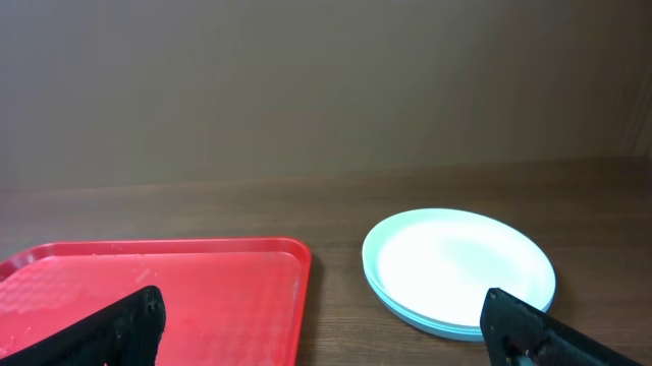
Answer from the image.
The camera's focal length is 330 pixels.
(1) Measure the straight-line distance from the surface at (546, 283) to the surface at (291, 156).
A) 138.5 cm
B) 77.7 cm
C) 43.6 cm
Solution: C
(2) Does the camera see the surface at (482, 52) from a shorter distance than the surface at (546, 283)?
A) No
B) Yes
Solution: A
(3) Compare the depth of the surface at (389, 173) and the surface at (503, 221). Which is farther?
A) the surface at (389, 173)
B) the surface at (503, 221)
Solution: A
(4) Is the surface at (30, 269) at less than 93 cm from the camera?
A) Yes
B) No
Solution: A
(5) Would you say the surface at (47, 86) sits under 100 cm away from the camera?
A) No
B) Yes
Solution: B
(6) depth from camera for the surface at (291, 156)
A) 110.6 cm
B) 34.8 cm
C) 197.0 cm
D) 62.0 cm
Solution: D
